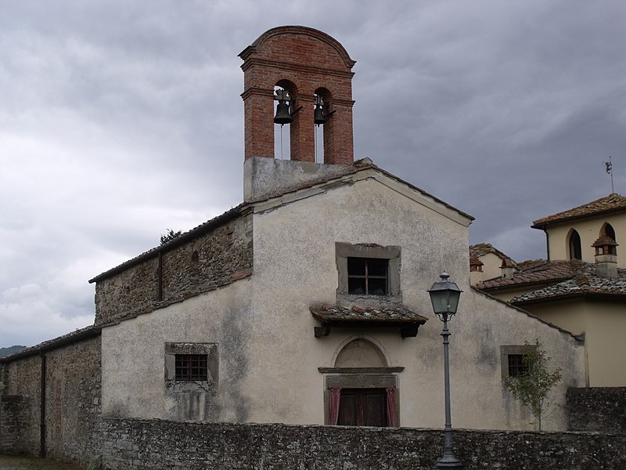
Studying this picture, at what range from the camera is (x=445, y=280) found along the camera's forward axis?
12.5 meters

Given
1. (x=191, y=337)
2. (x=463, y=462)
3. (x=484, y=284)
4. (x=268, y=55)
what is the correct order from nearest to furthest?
1. (x=463, y=462)
2. (x=191, y=337)
3. (x=268, y=55)
4. (x=484, y=284)

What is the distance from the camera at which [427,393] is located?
18297 mm

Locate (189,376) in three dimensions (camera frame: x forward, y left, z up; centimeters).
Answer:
(1614, 247, -283)

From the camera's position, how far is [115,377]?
15.4 metres

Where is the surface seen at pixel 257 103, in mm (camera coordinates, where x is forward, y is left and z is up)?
(18875, 1292, 3089)

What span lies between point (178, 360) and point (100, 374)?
1.51 metres

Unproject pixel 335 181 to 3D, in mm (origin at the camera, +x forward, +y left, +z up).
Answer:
(18141, -502, 1207)

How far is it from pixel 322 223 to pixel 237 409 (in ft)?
14.7

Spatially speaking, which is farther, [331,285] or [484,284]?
[484,284]

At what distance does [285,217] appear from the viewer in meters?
17.7

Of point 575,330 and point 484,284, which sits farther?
point 484,284

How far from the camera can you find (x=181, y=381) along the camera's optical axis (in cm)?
1598

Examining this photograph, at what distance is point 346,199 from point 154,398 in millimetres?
6138

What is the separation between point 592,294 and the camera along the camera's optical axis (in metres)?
20.4

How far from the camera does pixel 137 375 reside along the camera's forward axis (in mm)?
15570

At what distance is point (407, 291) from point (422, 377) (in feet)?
6.50

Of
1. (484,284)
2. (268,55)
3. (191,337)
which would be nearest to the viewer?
(191,337)

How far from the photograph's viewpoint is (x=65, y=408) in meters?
18.6

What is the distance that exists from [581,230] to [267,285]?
71.6 ft

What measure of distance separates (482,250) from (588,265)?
8.93 meters

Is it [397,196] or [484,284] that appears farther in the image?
[484,284]

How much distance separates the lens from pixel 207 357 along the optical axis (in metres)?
16.3
